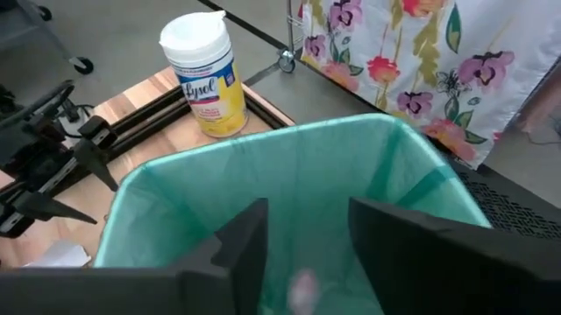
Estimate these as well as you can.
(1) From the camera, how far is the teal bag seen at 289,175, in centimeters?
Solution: 23.7 centimeters
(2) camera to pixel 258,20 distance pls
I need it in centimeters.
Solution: 243.5 centimeters
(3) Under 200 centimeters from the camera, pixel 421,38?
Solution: yes
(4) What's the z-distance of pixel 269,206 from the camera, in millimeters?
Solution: 259 millimeters
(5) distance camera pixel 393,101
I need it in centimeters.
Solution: 139.5 centimeters
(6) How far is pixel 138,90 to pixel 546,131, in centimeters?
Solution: 203.8 centimeters
